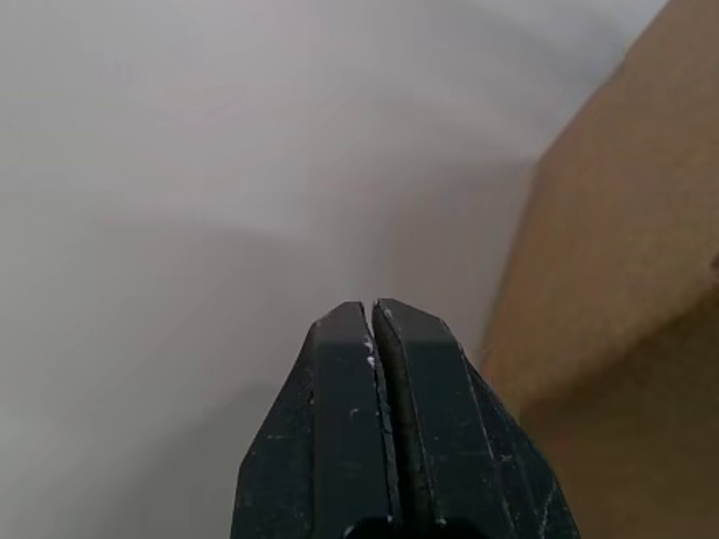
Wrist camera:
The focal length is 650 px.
pixel (x=711, y=508) observed depth (inches)	3.1
measured depth of pixel (x=696, y=246) (inches)	2.6
distance from camera to pixel (x=568, y=419) (inches)	3.0
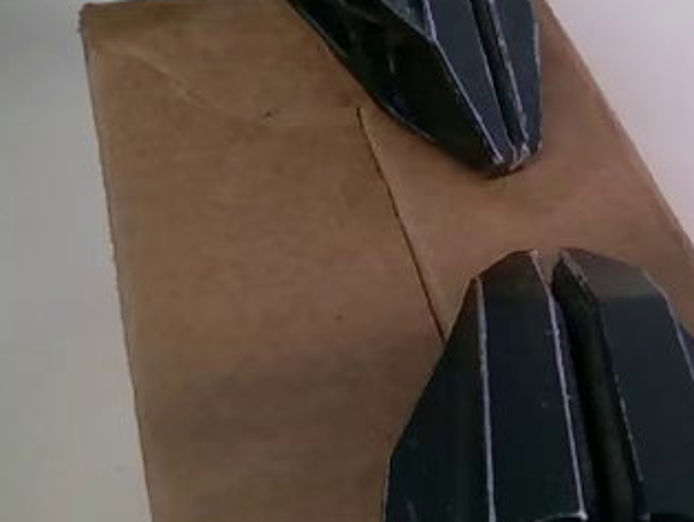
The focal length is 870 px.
pixel (x=397, y=333) observed depth (inches)	4.0
measured depth of pixel (x=485, y=395) (inches)	2.8
distance from camera to pixel (x=135, y=60) (inches)	4.9
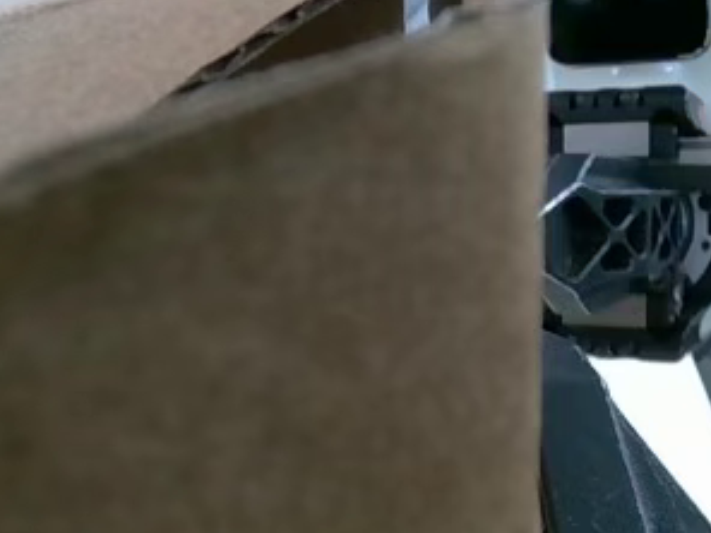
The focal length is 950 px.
pixel (x=294, y=522) observed depth (inches)	2.5
measured depth of pixel (x=695, y=78) (inches)	8.0
distance from camera to pixel (x=589, y=454) (inches)	2.8
